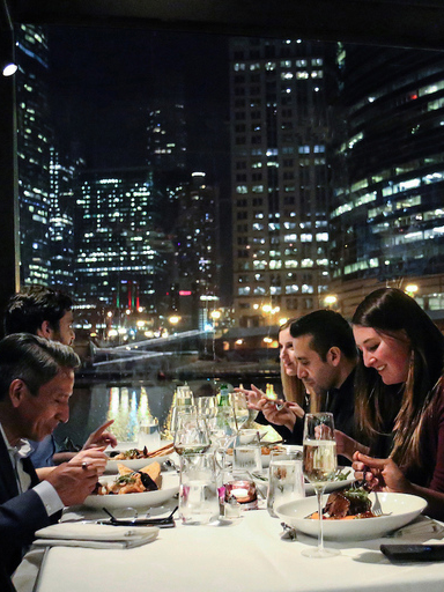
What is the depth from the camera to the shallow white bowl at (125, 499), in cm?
180.3
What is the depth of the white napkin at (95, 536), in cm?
146.0
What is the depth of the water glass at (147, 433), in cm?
281.2
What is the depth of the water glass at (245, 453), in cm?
196.7
